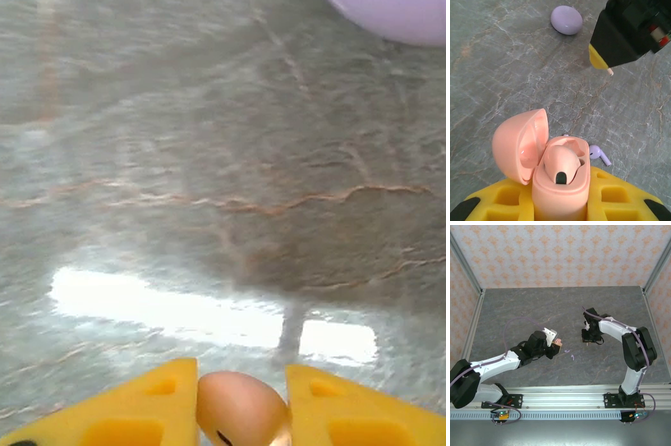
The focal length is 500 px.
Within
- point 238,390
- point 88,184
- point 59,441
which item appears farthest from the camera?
point 88,184

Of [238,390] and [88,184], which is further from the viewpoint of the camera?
[88,184]

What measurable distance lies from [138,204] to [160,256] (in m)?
0.013

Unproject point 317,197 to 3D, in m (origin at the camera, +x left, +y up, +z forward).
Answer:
(-0.020, 0.005, 0.102)

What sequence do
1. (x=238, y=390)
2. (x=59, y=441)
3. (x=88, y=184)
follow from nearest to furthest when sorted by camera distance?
(x=59, y=441)
(x=238, y=390)
(x=88, y=184)

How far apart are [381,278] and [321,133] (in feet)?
0.110

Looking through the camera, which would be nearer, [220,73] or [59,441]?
[59,441]

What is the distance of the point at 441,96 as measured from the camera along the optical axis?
90 millimetres

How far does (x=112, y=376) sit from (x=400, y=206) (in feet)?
0.271

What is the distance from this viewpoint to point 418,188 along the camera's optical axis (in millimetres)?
97

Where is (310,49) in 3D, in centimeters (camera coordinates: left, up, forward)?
(-1.6, 3.3, 9.2)

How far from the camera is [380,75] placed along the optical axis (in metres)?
0.091

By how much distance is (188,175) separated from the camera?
10.7 centimetres

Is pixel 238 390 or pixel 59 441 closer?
pixel 59 441

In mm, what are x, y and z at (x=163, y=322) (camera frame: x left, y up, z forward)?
(14, -24, 121)

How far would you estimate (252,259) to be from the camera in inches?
4.34

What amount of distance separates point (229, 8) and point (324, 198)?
4.2 cm

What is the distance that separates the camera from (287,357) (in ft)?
0.384

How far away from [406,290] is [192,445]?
6.0 centimetres

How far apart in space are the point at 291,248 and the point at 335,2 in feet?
0.167

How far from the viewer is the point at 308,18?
91 millimetres

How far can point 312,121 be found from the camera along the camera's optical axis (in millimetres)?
97

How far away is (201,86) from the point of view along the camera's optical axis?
0.100m
